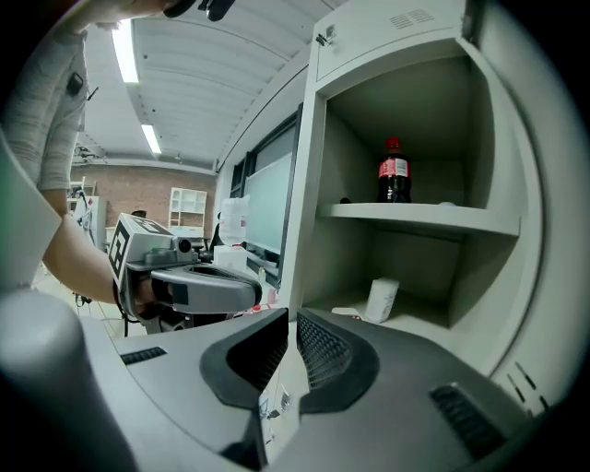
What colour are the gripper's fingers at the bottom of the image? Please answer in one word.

Black

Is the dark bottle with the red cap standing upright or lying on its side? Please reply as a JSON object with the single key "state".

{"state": "upright"}

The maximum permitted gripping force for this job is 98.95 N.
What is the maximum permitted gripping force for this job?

The maximum permitted gripping force is 98.95 N.

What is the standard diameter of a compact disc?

A standard compact disc is 120 millimetres in diameter.

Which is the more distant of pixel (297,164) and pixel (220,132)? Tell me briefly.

Pixel (220,132) is the more distant one.

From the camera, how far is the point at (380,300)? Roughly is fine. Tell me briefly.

Around 23 centimeters.

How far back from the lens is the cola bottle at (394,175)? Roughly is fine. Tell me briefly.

It's about 20 centimeters away.

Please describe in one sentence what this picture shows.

The picture shows a wide-angle view from a gripper facing a pale cabinet with items on its shelves, while a person's arm and a second grey device are visible on the left in an indoor room.

